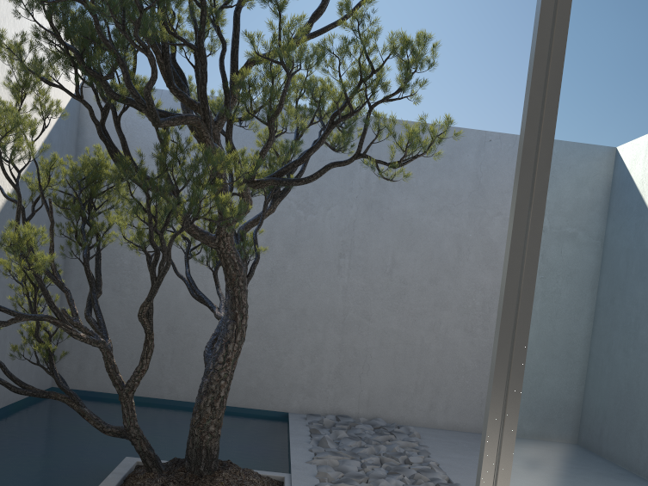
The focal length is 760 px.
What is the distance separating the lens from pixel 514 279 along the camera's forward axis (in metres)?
1.05

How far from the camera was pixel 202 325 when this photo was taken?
6833mm

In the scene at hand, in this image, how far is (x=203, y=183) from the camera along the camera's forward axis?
3.18 m

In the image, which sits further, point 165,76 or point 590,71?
point 165,76

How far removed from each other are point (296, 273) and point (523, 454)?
5.88 meters

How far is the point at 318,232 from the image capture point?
6940mm

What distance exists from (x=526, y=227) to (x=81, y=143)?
20.9 ft

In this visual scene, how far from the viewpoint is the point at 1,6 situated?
4.98 metres

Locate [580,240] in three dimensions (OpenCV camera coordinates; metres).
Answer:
(0.36, 0.00, 1.07)

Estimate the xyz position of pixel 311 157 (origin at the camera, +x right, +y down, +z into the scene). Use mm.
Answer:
(-110, -759, 6981)

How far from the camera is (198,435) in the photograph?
382cm

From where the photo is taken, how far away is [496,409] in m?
1.04

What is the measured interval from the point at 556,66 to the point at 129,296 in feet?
20.1

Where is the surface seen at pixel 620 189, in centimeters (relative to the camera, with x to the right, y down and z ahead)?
(41, -7, 108)

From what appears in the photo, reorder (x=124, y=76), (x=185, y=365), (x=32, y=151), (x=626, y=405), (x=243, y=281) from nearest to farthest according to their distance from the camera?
(x=626, y=405), (x=124, y=76), (x=32, y=151), (x=243, y=281), (x=185, y=365)

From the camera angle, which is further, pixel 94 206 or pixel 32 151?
pixel 94 206

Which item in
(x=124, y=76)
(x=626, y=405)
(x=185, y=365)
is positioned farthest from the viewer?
(x=185, y=365)

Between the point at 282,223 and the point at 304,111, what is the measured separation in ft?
8.65

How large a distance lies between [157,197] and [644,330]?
8.43 ft

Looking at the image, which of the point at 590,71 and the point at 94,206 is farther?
the point at 94,206

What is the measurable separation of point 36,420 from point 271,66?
3532 millimetres

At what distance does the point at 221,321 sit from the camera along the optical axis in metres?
4.11

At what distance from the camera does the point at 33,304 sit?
404cm
